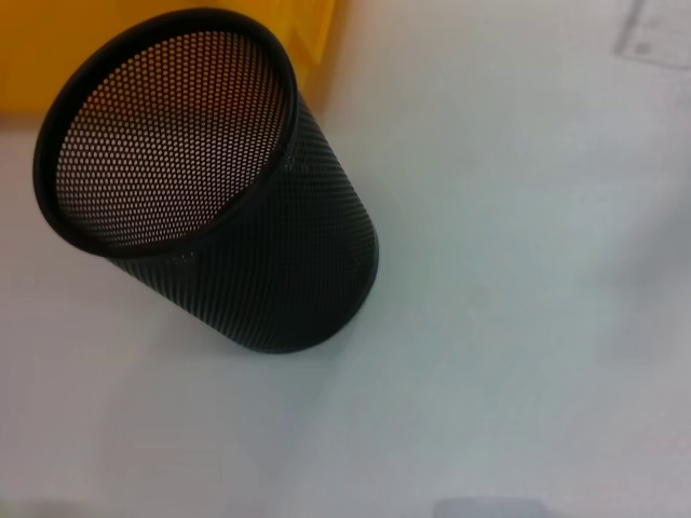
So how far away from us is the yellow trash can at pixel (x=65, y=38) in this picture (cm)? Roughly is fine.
28cm.

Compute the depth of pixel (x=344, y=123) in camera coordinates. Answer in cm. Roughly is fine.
30cm.

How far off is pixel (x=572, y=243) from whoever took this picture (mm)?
246mm.

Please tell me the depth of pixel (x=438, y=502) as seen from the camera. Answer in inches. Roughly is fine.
9in.

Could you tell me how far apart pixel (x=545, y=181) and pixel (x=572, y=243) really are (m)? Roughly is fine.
0.03m.

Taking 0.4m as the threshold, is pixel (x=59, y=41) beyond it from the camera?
No.

